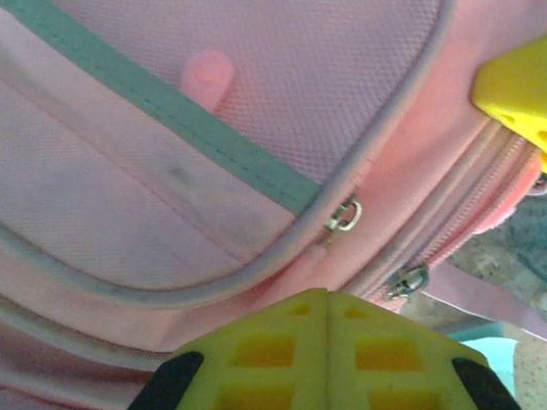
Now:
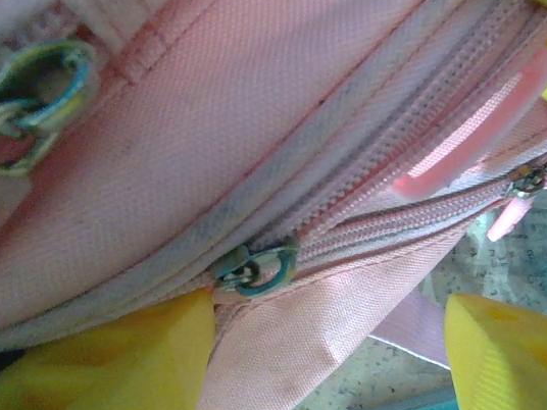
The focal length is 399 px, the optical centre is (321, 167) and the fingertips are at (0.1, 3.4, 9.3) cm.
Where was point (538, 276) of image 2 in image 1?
[516, 247]
